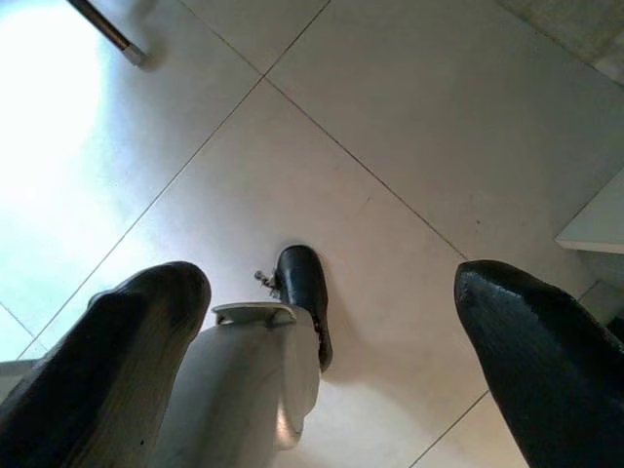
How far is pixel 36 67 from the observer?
2.153ft

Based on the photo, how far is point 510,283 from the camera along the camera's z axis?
78 millimetres

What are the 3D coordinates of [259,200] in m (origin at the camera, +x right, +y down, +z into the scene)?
(-0.083, -0.046, 0.622)

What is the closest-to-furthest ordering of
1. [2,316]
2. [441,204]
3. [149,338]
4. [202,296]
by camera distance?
[149,338]
[202,296]
[441,204]
[2,316]

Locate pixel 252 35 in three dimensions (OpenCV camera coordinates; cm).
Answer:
(-9.4, -30.1, 61.0)

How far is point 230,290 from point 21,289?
0.374m

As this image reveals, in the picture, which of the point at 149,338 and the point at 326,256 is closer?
the point at 149,338

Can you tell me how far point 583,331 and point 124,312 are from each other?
0.076 metres

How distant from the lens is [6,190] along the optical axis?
2.219 feet

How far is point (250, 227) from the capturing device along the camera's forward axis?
0.627 meters

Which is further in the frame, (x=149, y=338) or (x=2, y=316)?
(x=2, y=316)

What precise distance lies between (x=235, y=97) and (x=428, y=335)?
475 millimetres

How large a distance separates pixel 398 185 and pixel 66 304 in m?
0.587

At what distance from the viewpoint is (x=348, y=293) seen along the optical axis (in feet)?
2.018

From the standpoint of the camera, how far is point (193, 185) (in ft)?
2.077

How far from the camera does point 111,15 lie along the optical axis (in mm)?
634

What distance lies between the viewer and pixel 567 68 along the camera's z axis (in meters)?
0.580

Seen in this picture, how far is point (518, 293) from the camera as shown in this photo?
0.242ft

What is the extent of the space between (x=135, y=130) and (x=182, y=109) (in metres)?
0.087

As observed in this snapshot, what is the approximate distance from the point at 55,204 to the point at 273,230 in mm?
379

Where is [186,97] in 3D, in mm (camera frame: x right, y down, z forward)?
(-200, -210, 628)

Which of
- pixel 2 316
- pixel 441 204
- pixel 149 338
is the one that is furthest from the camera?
pixel 2 316
